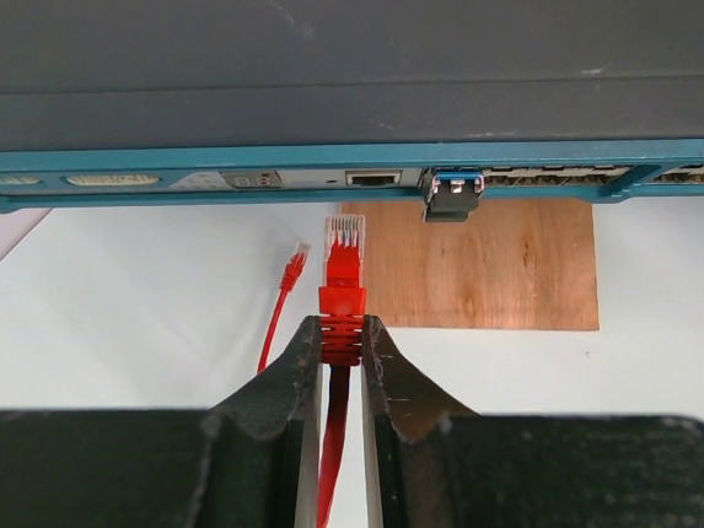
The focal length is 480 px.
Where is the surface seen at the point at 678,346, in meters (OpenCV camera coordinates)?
(0.276, 0.070, 0.402)

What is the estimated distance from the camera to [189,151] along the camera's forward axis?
12.1cm

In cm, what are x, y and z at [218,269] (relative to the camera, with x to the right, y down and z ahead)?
(-12.0, 0.5, 43.0)

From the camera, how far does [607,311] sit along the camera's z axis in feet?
1.340

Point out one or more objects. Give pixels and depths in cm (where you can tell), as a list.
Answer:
- thin red cable (332, 462)
- small dark rectangular switch port (374, 178): 14.5 cm

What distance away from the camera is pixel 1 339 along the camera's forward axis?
0.428 m

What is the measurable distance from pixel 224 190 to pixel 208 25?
0.050 meters

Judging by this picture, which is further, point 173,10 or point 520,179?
point 520,179

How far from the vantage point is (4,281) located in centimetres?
43.6

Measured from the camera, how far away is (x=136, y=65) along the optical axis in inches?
4.90

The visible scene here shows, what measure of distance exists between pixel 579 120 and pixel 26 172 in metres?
0.142

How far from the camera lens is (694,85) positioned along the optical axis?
11.9cm

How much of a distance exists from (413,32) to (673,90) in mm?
66

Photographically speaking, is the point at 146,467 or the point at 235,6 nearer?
the point at 146,467

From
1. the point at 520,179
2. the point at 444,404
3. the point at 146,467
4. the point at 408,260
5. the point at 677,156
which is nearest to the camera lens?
the point at 146,467

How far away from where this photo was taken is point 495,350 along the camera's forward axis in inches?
15.99

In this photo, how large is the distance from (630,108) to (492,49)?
37 mm

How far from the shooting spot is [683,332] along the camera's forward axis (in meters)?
0.404
